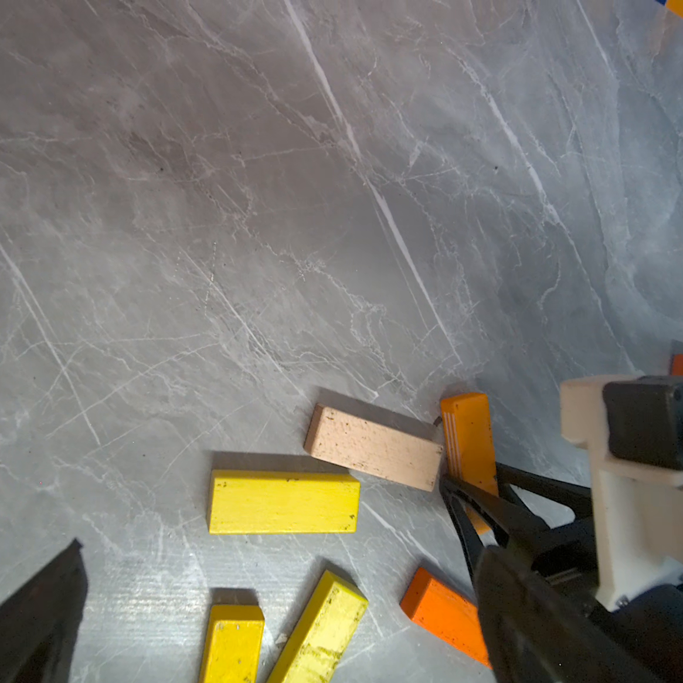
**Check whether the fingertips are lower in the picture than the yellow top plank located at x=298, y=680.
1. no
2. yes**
1

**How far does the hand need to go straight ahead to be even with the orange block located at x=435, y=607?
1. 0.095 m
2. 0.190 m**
1

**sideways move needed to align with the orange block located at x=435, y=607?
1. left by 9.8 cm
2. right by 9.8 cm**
2

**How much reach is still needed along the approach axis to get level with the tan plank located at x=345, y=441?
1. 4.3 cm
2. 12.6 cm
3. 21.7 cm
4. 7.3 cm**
2

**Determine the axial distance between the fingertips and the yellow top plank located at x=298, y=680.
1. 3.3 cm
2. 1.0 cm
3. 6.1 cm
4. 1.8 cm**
3

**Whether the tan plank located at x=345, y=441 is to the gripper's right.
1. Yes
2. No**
1

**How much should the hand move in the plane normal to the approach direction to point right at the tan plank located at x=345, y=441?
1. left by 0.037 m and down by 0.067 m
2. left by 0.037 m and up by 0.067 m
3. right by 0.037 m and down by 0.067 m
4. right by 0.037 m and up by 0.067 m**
3

